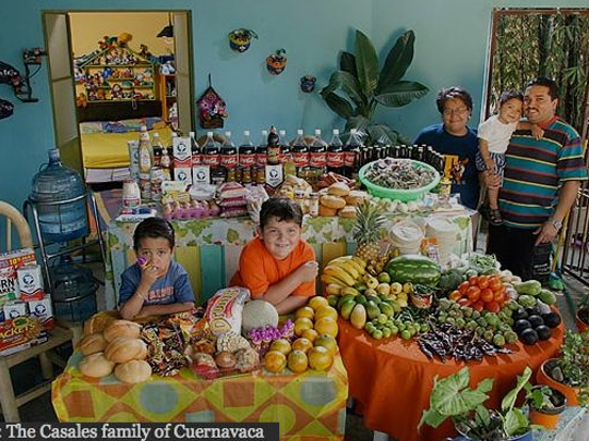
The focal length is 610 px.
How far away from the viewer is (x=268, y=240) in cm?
312

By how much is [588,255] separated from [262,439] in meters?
4.69

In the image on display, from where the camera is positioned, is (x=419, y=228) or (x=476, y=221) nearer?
(x=419, y=228)

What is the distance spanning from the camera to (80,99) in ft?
29.8

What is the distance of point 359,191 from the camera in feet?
13.9

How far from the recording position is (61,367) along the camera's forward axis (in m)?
4.03

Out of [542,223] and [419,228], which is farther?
[542,223]

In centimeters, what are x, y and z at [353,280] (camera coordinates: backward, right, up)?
(-339, 33, -33)

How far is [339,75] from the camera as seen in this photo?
6246 mm

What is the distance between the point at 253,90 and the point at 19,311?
3.51 meters

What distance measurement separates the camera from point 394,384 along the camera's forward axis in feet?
9.40

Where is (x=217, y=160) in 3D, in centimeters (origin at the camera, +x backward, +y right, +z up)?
(-428, -54, 42)

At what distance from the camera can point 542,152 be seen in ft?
14.2

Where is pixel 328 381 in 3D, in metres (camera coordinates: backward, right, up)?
(-2.62, 0.15, -0.70)

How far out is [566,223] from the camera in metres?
5.60

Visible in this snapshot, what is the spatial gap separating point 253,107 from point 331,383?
4.23 metres

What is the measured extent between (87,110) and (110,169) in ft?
7.28

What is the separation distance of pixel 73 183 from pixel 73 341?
1294 mm

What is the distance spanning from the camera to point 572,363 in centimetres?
270

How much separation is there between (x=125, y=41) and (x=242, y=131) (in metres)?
4.07

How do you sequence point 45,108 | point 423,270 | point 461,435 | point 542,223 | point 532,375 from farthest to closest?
point 45,108 > point 542,223 > point 423,270 > point 532,375 > point 461,435

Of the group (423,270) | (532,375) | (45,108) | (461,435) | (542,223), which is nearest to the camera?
(461,435)

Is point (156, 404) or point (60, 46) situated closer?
point (156, 404)
